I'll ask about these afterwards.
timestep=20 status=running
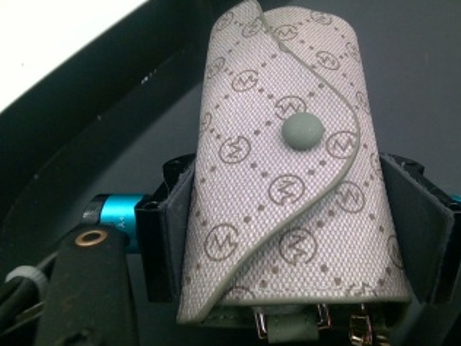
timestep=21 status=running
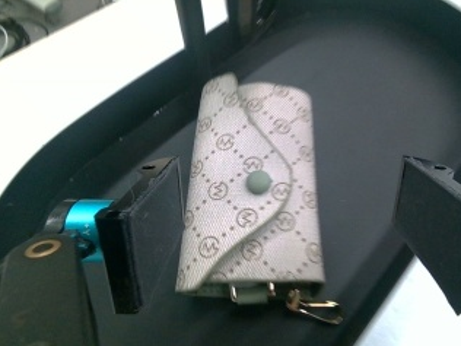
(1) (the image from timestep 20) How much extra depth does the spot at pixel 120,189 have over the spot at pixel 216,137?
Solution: That's about 4.8 cm.
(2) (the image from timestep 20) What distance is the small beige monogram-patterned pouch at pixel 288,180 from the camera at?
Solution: Roughly 6.9 cm.
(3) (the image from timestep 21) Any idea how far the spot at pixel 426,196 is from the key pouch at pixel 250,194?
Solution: My estimate is 6.7 cm.
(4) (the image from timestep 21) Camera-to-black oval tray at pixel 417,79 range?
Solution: 19.5 cm.
